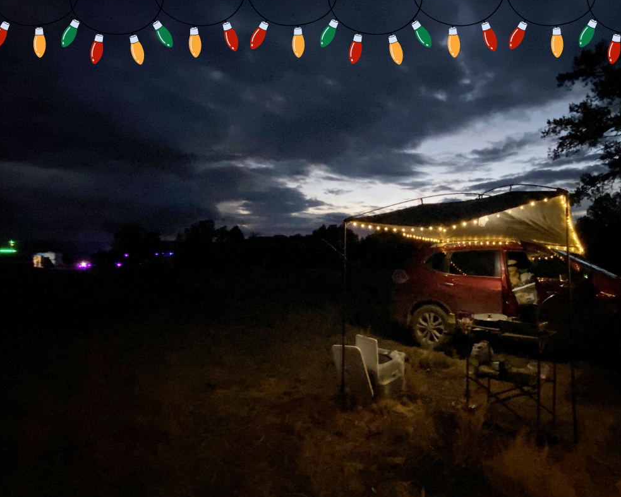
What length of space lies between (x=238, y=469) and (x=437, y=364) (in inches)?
137

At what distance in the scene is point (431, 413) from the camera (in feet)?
13.1

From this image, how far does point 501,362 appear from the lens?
13.3ft

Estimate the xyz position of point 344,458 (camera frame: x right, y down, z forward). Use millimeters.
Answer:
(272, 1674, 3173)

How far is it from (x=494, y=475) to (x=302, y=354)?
12.4ft

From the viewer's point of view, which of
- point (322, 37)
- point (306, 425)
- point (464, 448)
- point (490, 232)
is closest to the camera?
point (464, 448)

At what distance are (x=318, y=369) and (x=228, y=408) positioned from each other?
64.4 inches

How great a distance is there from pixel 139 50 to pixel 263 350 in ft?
15.1

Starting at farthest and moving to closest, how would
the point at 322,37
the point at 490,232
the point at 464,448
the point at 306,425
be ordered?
the point at 490,232
the point at 322,37
the point at 306,425
the point at 464,448

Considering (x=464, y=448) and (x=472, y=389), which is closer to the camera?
(x=464, y=448)

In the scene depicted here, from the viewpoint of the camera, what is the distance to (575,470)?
2919mm

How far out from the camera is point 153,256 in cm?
4133

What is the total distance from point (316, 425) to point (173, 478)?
1.34 m

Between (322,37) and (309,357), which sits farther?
(309,357)

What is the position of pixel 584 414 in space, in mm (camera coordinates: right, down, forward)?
(2698, 1640, 3934)

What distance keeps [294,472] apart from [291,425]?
0.77m

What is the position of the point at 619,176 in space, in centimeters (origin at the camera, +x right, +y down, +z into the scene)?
(908, -211, 1174)

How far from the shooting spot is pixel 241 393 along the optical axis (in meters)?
4.67

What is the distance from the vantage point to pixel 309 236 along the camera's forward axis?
93.5 feet

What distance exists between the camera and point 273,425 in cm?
379

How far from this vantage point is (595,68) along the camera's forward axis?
1144 cm

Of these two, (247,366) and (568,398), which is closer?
(568,398)

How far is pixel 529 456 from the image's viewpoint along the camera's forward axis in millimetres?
2961
